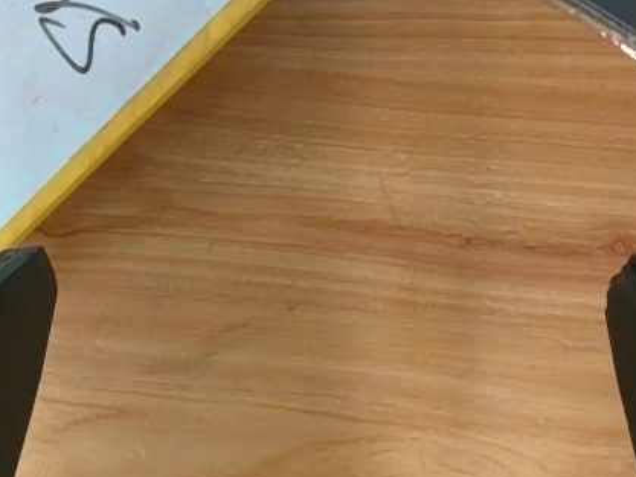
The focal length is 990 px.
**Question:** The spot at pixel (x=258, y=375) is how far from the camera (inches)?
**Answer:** 13.9 in

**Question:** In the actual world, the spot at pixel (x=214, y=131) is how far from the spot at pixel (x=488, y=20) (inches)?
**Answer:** 4.4 in

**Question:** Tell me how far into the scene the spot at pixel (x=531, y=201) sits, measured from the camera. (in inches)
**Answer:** 14.1 in

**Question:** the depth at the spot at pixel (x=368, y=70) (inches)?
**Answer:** 14.3 in

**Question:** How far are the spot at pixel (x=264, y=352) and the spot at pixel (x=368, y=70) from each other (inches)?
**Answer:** 4.3 in

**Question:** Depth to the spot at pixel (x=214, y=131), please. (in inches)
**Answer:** 14.2 in

